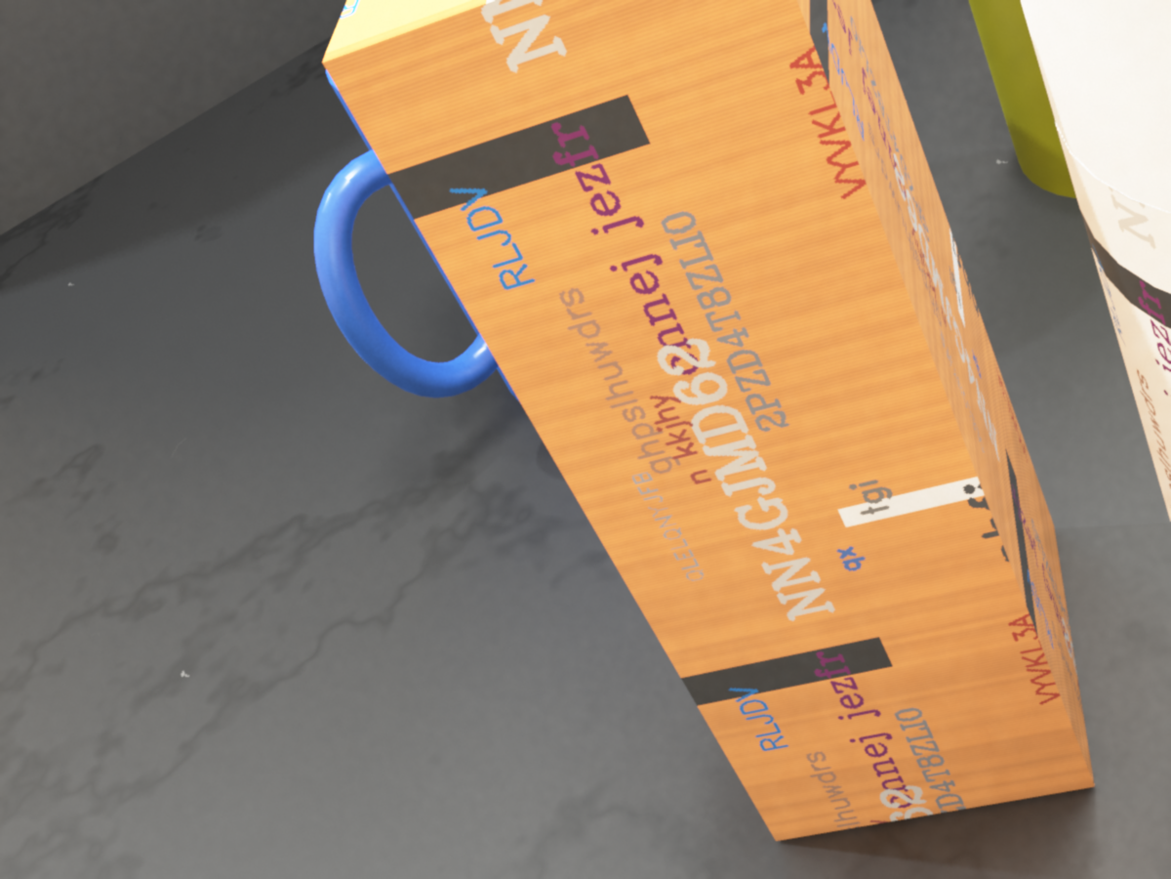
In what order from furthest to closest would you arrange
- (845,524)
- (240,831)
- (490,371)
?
(490,371)
(240,831)
(845,524)

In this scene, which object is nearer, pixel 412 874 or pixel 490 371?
pixel 412 874

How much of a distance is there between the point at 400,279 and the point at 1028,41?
24.3cm

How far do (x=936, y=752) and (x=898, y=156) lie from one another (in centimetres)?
11.9

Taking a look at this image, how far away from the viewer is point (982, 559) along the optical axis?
30.0cm

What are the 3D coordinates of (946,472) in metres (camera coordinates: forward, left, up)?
(0.287, -0.060, -0.005)

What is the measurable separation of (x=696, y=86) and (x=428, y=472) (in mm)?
282

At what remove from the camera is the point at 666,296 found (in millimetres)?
268

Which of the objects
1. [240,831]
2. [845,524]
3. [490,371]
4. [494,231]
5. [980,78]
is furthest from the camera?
[980,78]

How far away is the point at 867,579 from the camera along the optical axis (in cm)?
30.6

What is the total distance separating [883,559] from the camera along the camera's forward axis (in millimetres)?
302

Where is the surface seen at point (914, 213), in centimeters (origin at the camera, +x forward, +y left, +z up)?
(29.5, -5.7, 3.9)

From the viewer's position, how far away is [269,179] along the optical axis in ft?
2.331

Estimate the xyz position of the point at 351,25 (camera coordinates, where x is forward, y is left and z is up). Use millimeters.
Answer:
(249, 34, 60)

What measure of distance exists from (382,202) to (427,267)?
0.063 m

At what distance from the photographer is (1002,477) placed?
322 mm

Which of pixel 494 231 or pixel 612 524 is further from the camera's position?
pixel 612 524

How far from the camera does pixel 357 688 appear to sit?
45.3cm

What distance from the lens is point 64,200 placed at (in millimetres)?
785

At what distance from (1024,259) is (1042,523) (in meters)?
0.122

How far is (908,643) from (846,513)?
0.116 feet

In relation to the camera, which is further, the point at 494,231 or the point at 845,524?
the point at 845,524

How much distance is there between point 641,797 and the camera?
0.386 meters
